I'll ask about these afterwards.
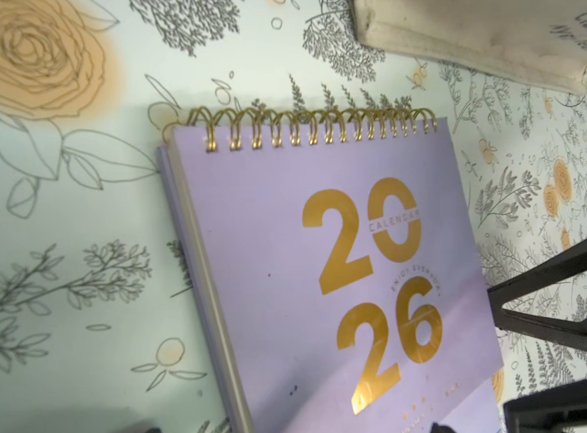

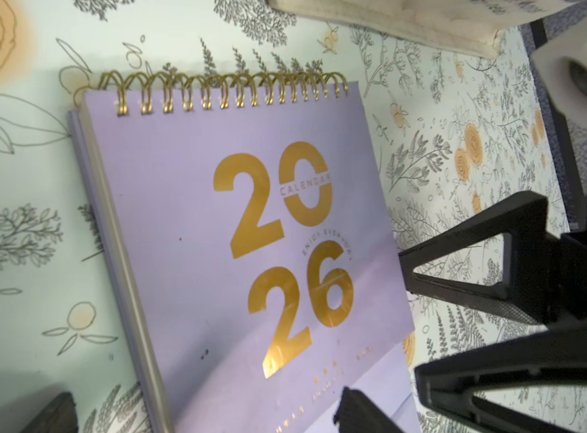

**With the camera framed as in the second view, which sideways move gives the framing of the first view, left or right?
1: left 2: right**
1

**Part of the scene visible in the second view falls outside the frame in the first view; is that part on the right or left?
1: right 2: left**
1

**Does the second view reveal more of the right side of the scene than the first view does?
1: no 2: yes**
2

